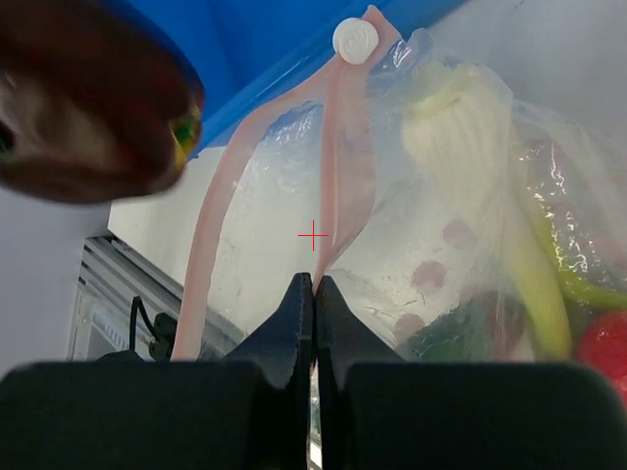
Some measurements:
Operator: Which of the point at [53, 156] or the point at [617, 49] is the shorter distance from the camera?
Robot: point at [53, 156]
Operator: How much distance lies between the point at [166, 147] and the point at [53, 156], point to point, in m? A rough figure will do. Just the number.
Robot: 0.04
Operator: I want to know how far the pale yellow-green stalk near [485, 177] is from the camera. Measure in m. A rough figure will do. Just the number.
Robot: 0.31
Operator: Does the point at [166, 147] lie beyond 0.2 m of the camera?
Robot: Nope
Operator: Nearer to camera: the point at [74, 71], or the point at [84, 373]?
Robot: point at [84, 373]
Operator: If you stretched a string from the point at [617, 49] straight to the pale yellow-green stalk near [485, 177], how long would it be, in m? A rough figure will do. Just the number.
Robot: 0.12
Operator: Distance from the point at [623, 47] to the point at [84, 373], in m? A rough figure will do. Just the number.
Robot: 0.37
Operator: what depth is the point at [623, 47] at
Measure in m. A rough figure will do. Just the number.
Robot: 0.30
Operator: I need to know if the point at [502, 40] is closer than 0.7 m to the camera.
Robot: Yep
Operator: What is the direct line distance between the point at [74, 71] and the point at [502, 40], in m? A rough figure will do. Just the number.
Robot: 0.32
